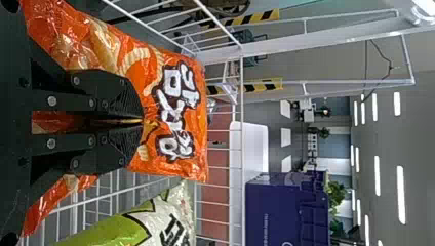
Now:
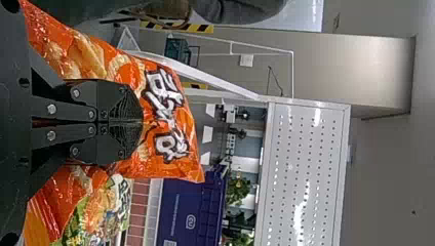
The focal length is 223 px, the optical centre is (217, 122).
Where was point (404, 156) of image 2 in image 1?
out of view
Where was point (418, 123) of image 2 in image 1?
out of view
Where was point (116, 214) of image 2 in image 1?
out of view
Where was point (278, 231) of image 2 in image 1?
out of view
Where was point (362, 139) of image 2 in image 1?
out of view
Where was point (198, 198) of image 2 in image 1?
[294, 219]
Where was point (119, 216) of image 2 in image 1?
out of view
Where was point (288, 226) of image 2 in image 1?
out of view
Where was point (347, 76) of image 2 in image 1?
out of view
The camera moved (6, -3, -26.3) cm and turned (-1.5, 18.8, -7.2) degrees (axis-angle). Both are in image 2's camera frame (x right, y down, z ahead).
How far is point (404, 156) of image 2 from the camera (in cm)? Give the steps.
Same point in image 1: out of view, so can't triangulate
Depth ≈ 202.0 cm
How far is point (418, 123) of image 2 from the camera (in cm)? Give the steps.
Same point in image 1: out of view, so can't triangulate
Depth ≈ 191.6 cm
